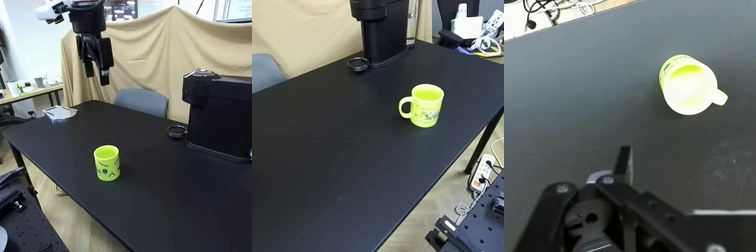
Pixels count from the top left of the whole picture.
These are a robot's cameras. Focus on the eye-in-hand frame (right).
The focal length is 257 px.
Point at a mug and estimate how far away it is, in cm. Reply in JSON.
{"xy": [688, 85], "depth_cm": 46.5}
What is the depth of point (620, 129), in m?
0.53
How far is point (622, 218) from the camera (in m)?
0.10
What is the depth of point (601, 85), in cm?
49.0
